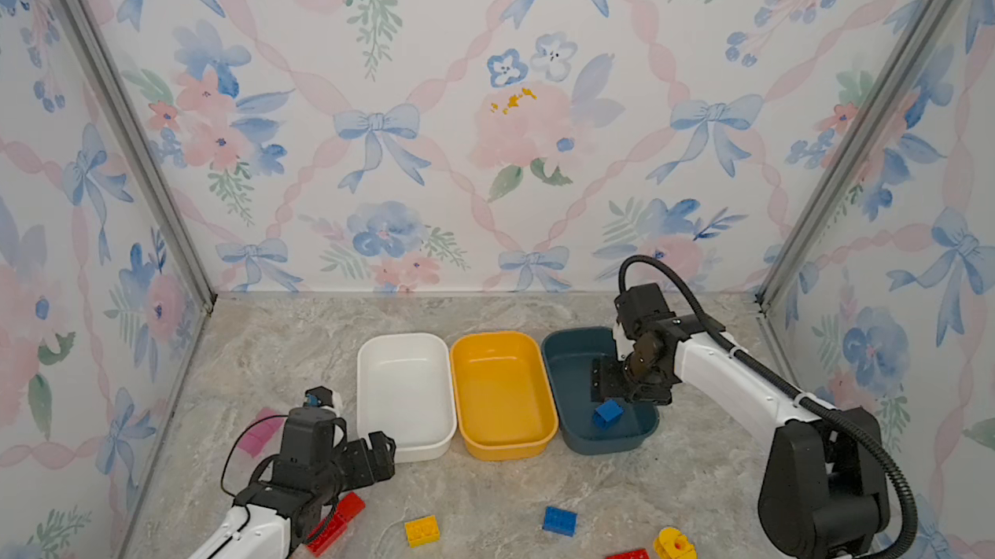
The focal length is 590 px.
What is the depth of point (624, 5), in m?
0.847
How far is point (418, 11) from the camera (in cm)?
84.8
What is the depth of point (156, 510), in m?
0.943
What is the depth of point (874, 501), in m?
0.532
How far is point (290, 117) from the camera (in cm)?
96.8
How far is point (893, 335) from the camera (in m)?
0.920
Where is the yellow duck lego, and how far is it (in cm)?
(672, 546), 87.2 cm
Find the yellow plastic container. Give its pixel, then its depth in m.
(503, 388), 1.070 m
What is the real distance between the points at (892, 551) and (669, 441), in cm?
53.1
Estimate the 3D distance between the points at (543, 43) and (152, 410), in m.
0.909
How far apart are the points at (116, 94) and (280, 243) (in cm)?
36.3
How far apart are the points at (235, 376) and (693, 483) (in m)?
0.834
